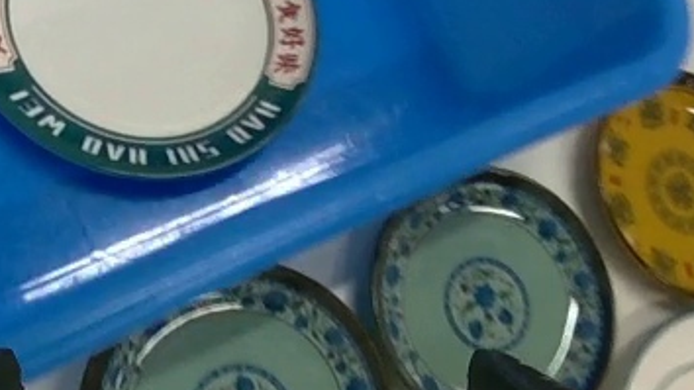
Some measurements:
Would moving the gripper to the right take it away from the yellow-gold plate seen at (691, 183)? True or false? -> false
Is the gripper's fingertip position short of the yellow-gold plate seen at (691, 183) after moving 0.1 m forward? True or false? -> true
